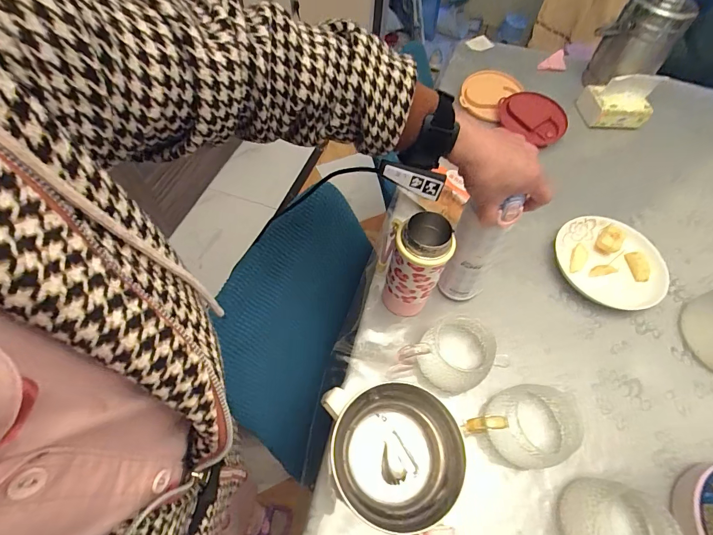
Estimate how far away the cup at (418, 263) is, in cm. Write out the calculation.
Endpoints: (440, 214), (388, 310)
True size ≈ 15.3 cm
Size in pixels = √((440 - 388)² + (310 - 214)²) = 109 px
Focal length ≈ 360 px
Distance from the camera = focal length × true size / size in pixels = 360 × 15.3 / 109 = 50.5 cm
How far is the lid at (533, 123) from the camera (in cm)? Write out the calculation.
Endpoints: (503, 99), (564, 134)
True size ≈ 15.9 cm
Size in pixels = √((564 - 503)² + (134 - 99)²) = 70 px
Distance from the camera = focal length × true size / size in pixels = 360 × 15.9 / 70 = 81.8 cm
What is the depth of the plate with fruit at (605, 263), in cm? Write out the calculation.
Endpoints: (556, 263), (666, 263)
True size ≈ 18.9 cm
Size in pixels = 666 - 556 = 110 px
Distance from the camera = focal length × true size / size in pixels = 360 × 18.9 / 110 = 61.9 cm
